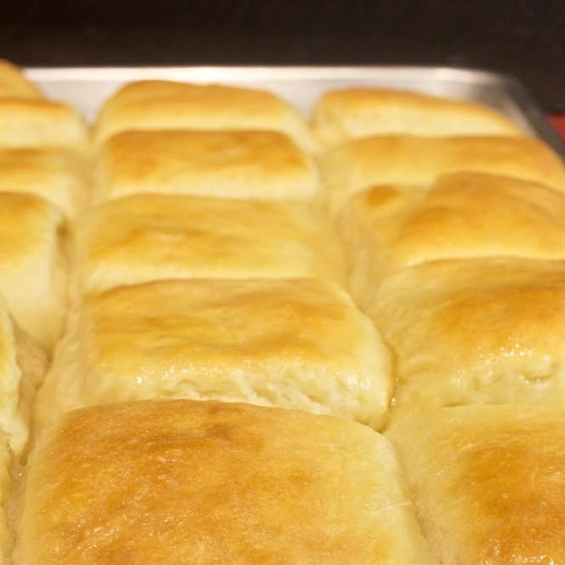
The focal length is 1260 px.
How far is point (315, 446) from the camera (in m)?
0.252
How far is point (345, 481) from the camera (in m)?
0.246
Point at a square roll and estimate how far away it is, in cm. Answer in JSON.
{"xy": [221, 539], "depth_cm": 22.8}
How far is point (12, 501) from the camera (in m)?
0.247
